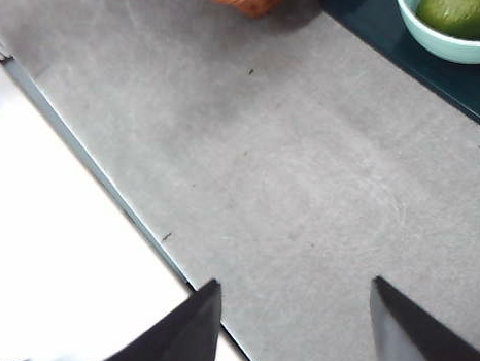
Quick one: lateral offset from the jaws to the avocado seen at 476,0?
126 mm right.
the depth at the avocado seen at 476,0?
324 mm.
